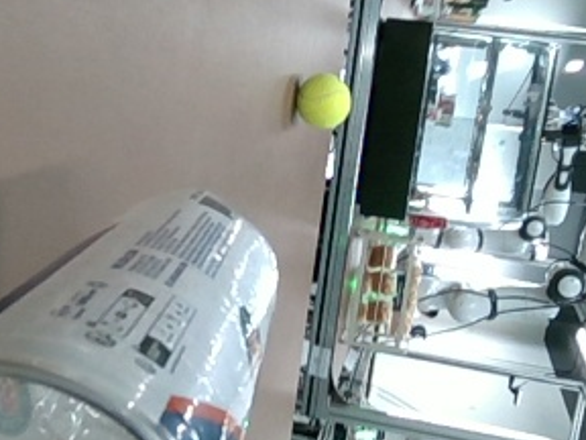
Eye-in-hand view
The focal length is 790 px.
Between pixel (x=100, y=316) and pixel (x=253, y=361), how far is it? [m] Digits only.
0.059

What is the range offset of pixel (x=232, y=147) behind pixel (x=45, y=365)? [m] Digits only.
0.550

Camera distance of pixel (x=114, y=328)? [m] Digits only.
0.167

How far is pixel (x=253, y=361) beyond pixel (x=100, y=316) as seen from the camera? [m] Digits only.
0.047

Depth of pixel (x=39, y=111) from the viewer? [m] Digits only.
0.343

